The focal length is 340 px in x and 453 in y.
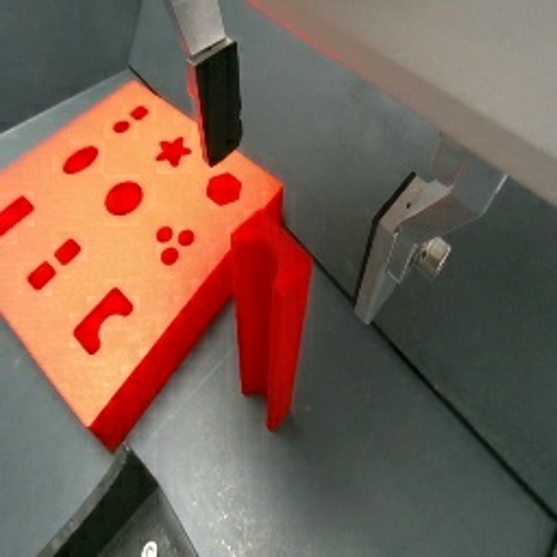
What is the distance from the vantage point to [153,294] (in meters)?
0.276

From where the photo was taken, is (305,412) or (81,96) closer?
(305,412)

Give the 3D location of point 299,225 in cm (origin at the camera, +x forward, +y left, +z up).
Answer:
(36.1, -2.9, 4.2)

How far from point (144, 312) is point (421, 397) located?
241 millimetres

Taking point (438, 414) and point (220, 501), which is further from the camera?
point (438, 414)

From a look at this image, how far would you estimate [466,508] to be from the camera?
10.14 inches

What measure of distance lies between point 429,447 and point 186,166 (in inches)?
11.71

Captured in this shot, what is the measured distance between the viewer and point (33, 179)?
13.09 inches

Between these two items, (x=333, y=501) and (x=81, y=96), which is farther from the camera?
(x=81, y=96)

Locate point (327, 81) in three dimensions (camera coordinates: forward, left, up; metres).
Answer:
(0.341, -0.056, 0.149)

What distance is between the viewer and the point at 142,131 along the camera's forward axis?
1.216 feet

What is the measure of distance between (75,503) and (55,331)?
98mm

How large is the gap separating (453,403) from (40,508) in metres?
0.331

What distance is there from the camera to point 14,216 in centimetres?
31.0

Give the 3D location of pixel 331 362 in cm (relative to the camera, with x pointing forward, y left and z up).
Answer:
(30.9, -5.4, -5.7)

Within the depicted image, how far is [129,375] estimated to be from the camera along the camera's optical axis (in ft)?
0.805

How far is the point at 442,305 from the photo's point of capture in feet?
0.942

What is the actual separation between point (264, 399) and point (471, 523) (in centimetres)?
17.2

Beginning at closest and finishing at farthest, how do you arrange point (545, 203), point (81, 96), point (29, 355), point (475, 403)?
point (545, 203)
point (475, 403)
point (29, 355)
point (81, 96)

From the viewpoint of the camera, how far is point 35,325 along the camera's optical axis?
0.857 feet

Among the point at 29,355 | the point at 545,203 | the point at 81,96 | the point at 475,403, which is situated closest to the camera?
the point at 545,203

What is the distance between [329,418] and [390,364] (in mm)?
71

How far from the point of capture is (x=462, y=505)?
0.258 metres
